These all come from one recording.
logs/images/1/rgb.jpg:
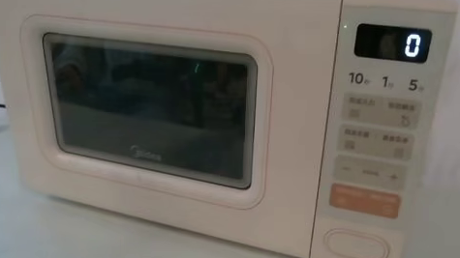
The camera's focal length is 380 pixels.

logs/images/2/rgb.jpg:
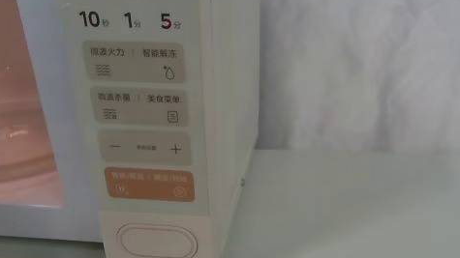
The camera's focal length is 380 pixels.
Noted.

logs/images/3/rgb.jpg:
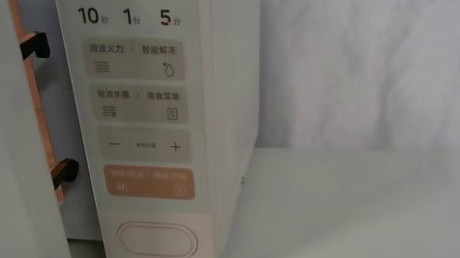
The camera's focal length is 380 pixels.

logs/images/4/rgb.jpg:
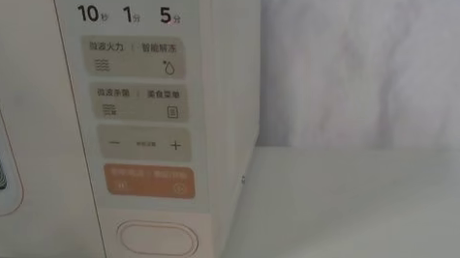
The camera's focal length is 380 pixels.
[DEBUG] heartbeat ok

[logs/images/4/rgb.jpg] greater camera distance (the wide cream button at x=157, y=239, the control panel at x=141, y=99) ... the wide cream button
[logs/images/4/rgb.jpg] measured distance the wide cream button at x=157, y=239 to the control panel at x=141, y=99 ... 4.0 inches
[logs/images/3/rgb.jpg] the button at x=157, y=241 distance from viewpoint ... 10.5 inches
